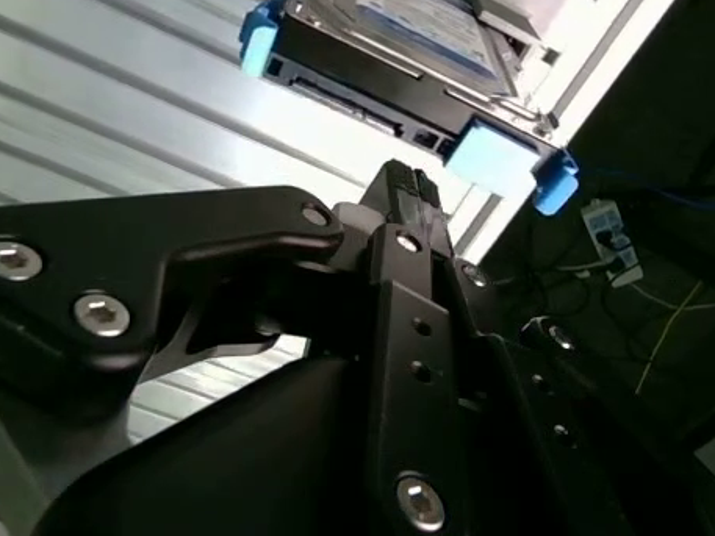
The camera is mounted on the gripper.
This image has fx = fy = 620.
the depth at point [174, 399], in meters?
0.523 m
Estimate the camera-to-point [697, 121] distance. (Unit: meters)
1.200 m
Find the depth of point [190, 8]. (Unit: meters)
0.333 m
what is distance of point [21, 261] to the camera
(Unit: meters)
0.074 m
